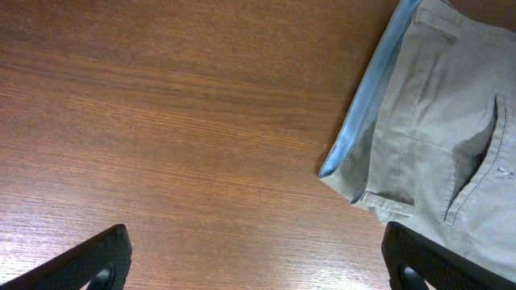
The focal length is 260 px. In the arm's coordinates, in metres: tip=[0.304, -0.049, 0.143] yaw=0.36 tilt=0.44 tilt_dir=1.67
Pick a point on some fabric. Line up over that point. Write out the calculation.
Fabric: pixel (438, 188)
Going straight down, the gripper lands at: (238, 175)
Error right in the picture ≈ 0.211 m
Error up in the picture ≈ -0.015 m
Picture right, in the arm's axes = (cos(yaw), sin(yaw)) = (cos(0.36), sin(0.36)) = (0.936, 0.352)
Picture up, in the arm's axes = (-sin(yaw), cos(yaw)) = (-0.352, 0.936)
Move = error right × picture right + error up × picture up = 0.211 × (0.936, 0.352) + (-0.015) × (-0.352, 0.936) = (0.203, 0.060) m
New position = tip + move = (0.304, -0.049) + (0.203, 0.060) = (0.507, 0.011) m
Distance to move = √(0.203² + 0.060²) = 0.212 m
Lined up before moving (within 0.02 m)? 0.212 ≥ 0.02, so no
